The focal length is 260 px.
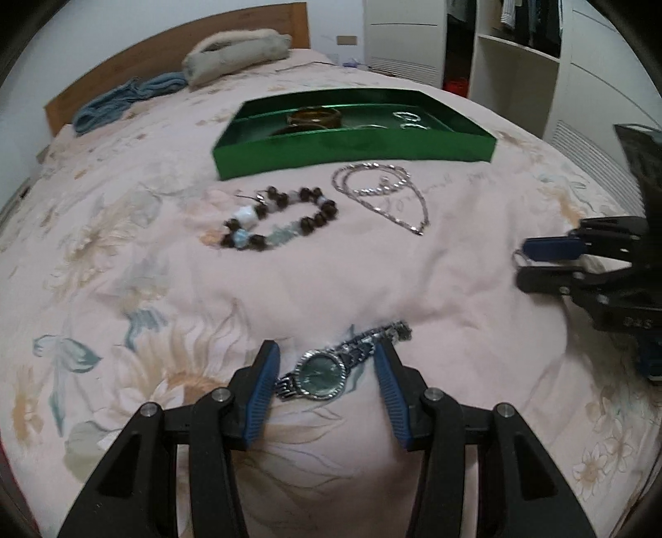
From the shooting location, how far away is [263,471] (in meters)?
0.08

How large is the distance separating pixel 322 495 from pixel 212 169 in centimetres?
27.5

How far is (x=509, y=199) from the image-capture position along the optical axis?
0.18 meters

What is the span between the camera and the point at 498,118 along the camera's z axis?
0.36 meters

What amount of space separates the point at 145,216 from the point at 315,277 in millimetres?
176

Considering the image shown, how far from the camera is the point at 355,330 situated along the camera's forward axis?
0.12 metres

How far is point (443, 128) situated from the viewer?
288mm

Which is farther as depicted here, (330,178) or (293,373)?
(330,178)

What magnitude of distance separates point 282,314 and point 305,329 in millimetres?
14

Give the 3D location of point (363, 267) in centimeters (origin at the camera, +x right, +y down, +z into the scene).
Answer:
(2.0, -0.6, 14.3)

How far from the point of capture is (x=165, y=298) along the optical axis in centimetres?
13.1

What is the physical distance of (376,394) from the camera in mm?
100

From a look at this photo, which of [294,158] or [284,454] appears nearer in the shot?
[284,454]

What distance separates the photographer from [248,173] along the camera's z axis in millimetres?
214

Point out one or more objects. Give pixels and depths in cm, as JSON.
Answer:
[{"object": "silver watch", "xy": [322, 375], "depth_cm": 10.6}]

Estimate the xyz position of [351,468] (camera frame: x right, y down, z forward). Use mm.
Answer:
(9, 75, 79)

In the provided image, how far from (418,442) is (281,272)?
110 mm

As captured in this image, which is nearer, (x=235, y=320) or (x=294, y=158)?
(x=235, y=320)
